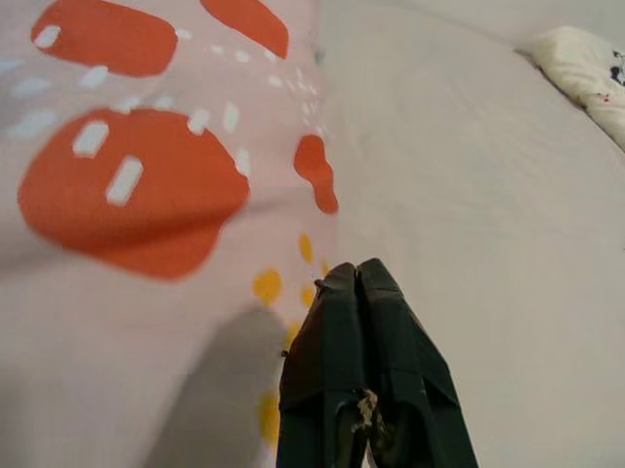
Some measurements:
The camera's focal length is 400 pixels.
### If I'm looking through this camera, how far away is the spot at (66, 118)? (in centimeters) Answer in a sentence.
The camera is separated from the spot at (66, 118) by 12.1 cm.

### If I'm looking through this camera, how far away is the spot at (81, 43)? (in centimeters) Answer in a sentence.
The camera is separated from the spot at (81, 43) by 14.3 cm.

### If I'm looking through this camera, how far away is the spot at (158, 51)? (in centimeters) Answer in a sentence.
The camera is separated from the spot at (158, 51) by 16.1 cm.

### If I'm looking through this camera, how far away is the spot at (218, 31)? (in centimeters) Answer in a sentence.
The camera is separated from the spot at (218, 31) by 19.5 cm.

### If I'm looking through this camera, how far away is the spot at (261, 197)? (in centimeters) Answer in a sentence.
The camera is separated from the spot at (261, 197) by 15.6 cm.

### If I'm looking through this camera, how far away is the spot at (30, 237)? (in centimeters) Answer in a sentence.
The camera is separated from the spot at (30, 237) by 10.0 cm.

